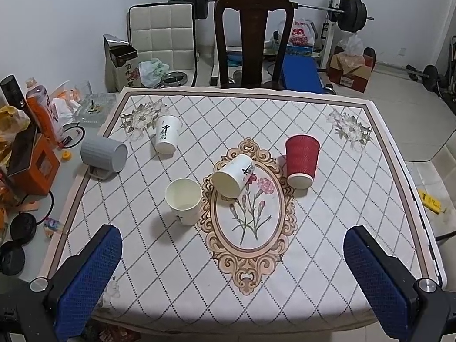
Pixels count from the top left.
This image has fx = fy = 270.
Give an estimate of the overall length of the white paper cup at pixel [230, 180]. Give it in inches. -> 4.1 inches.
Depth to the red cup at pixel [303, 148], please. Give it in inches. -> 23.7 inches.
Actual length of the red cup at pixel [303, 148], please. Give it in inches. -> 5.0 inches.
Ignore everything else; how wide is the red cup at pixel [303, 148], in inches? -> 2.8 inches.
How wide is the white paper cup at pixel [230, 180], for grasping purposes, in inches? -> 2.3 inches.
